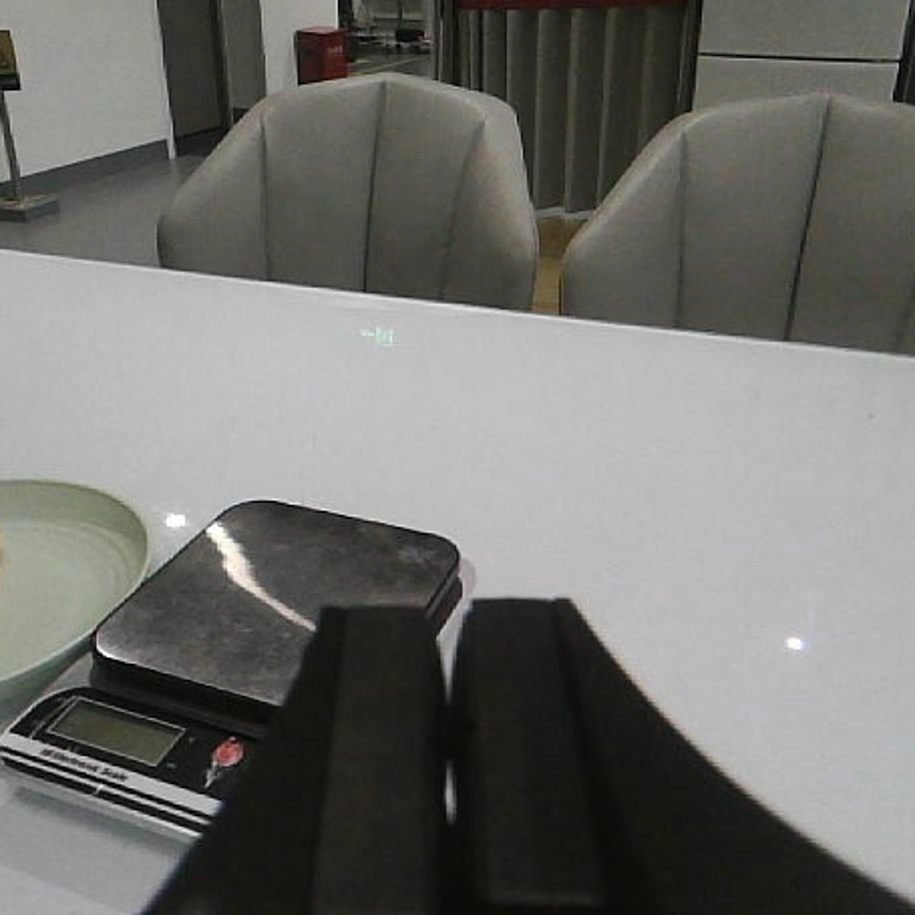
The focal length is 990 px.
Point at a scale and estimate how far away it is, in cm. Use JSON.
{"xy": [145, 735], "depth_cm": 40.5}
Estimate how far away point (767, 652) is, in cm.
48.4
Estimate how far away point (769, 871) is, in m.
0.066
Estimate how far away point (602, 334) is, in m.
0.878
